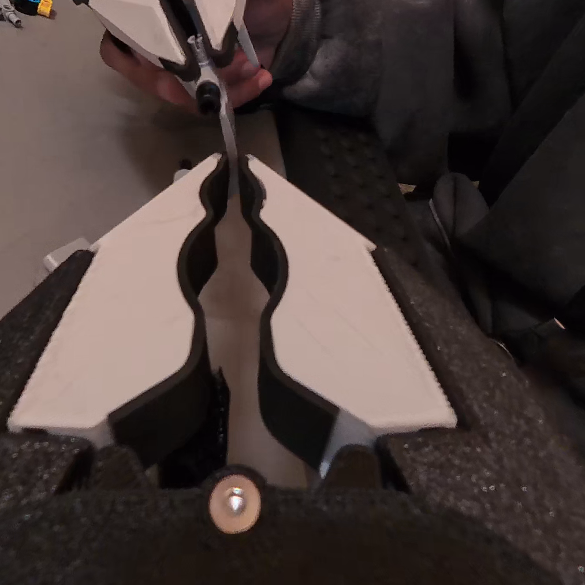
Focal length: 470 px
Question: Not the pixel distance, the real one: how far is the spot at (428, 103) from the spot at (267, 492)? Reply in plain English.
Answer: Straight-line distance, the spot at (428, 103) to the spot at (267, 492): 38.3 centimetres.

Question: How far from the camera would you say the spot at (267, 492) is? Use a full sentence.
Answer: The z-distance from the camera to the spot at (267, 492) is 5.8 centimetres.

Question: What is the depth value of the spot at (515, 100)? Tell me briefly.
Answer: The spot at (515, 100) sits 37.7 centimetres from the camera.

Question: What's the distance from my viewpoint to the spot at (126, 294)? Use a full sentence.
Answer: Seen from the camera, the spot at (126, 294) lies at a depth of 8.3 centimetres.

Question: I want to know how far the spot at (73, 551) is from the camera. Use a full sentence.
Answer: In this image, the depth of the spot at (73, 551) is roughly 5.2 centimetres.

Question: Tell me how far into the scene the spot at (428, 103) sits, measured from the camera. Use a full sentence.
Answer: The camera sees the spot at (428, 103) at a depth of 37.5 centimetres.

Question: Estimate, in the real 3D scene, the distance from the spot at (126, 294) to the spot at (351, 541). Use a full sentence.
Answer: The segment joining the spot at (126, 294) and the spot at (351, 541) has a length of 5.1 centimetres.

